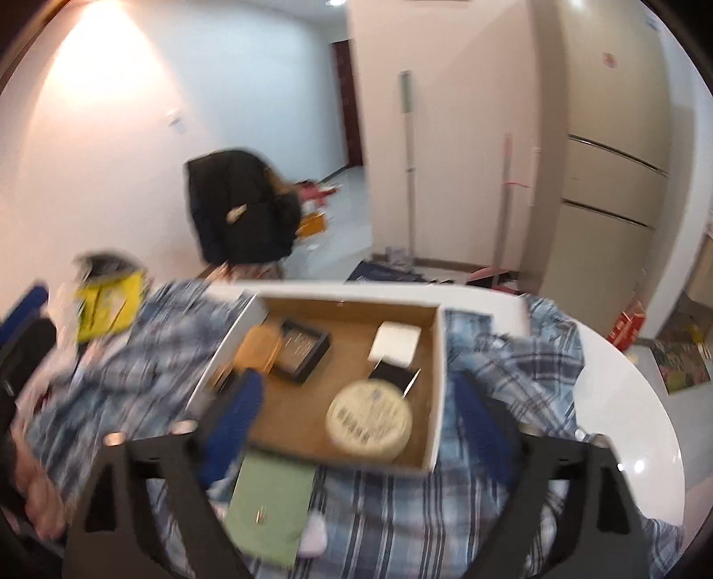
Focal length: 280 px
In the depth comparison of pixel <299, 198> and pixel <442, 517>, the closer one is pixel <442, 517>.
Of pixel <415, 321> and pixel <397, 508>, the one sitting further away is pixel <415, 321>.
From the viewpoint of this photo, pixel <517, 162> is 1098 mm away.
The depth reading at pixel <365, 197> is 2888 mm.
